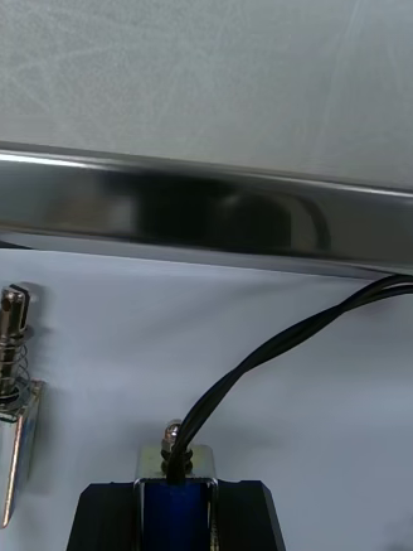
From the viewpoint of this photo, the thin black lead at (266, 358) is 11 centimeters away.
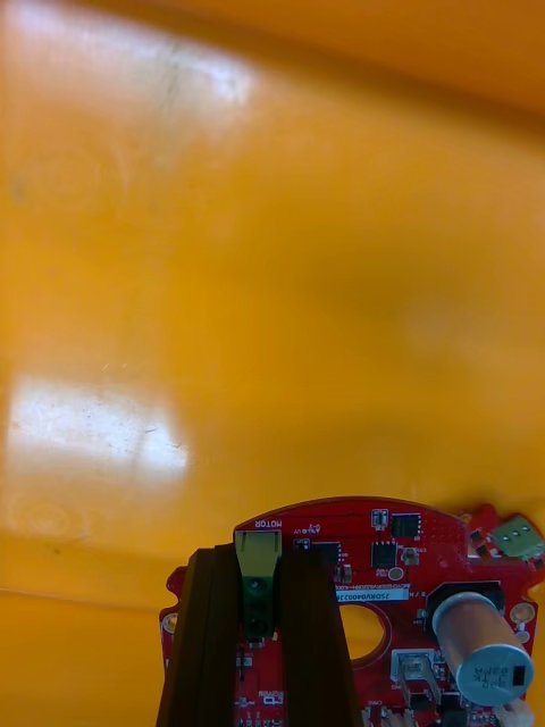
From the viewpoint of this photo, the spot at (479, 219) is 15 centimeters away.
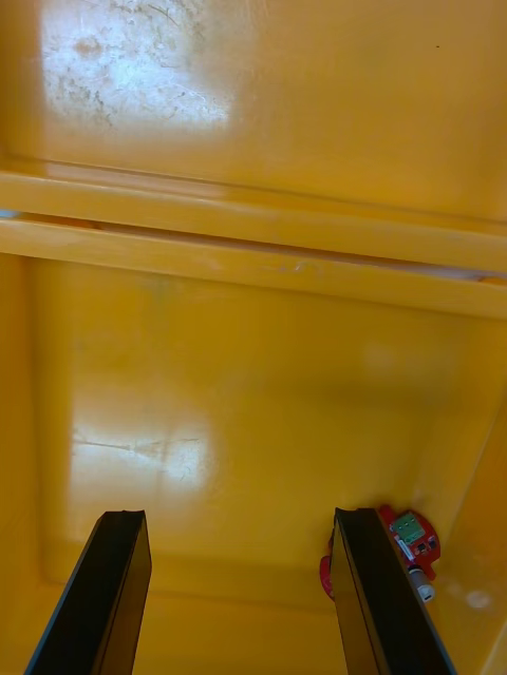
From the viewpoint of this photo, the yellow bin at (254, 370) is 26 centimeters away.
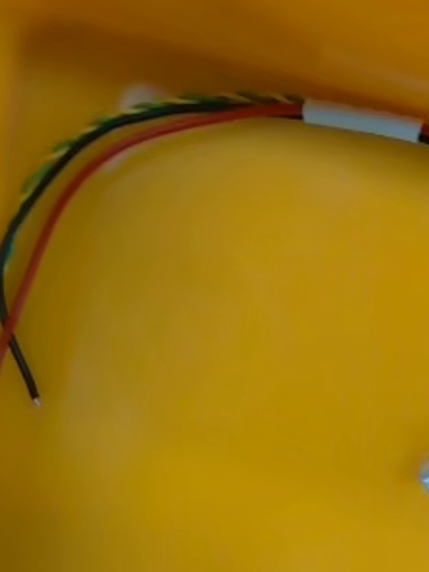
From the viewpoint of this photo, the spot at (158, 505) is 17 centimeters away.
